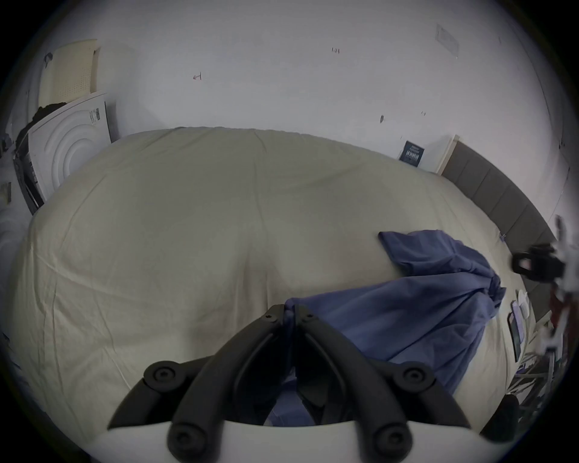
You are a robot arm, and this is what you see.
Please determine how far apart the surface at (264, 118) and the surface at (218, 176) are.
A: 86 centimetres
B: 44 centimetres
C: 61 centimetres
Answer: C
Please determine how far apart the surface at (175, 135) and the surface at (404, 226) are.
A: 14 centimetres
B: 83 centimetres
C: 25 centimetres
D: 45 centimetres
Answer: B
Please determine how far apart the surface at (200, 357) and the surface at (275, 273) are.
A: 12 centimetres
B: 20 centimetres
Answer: A
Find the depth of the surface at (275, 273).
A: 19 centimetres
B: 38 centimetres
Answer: A
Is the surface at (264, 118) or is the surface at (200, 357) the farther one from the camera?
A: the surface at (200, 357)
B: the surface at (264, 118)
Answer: B
